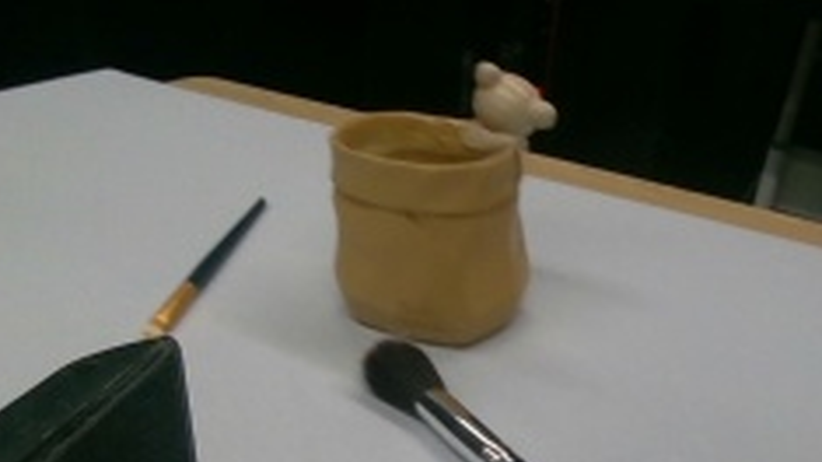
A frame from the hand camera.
**narrower than 11 centimeters, the cup at (428,257)? True or false?**
true

**Need depth of the cup at (428,257) from the camera.**
about 29.6 centimeters

